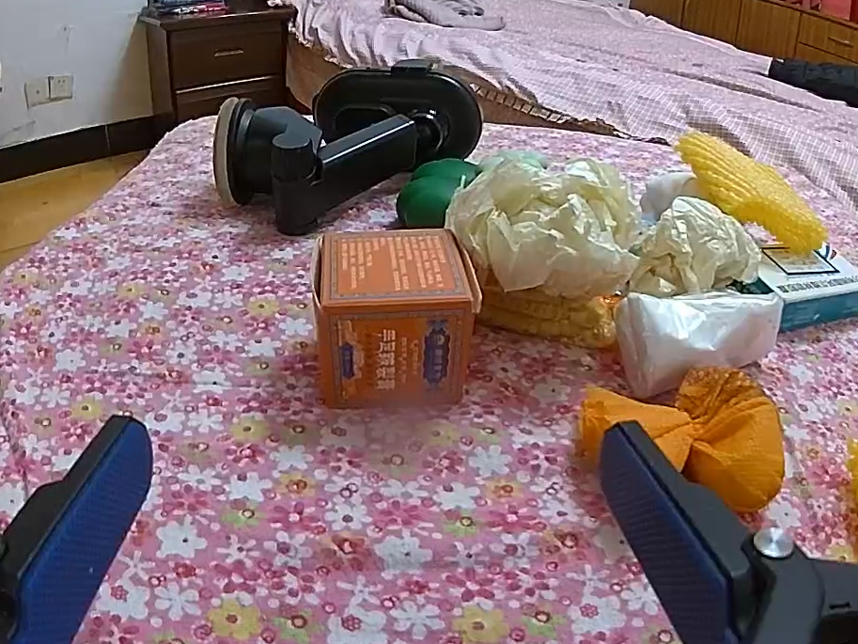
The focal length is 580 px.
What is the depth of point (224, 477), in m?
0.161
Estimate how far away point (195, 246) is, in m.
0.277
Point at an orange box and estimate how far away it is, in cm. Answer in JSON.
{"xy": [392, 318], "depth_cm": 17.3}
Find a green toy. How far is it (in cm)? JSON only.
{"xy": [431, 194], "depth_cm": 29.1}
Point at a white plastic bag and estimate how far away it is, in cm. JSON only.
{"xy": [695, 335], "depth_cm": 18.6}
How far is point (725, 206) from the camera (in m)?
0.243
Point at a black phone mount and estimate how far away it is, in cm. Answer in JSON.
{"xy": [335, 146], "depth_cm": 30.0}
